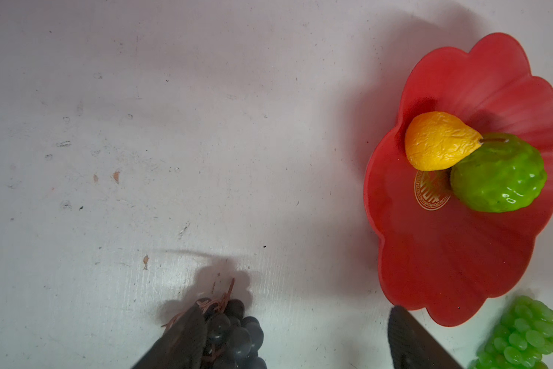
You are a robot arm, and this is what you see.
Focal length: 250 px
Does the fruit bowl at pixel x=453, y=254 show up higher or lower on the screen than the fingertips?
Higher

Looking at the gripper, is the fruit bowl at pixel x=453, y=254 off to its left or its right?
right

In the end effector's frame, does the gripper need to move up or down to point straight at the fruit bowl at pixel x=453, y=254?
down

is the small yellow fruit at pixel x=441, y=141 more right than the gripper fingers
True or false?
True

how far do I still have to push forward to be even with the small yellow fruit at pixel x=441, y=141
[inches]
5.6

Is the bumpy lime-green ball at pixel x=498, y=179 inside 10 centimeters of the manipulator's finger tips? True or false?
False

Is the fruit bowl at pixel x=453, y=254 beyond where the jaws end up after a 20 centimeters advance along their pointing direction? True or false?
False

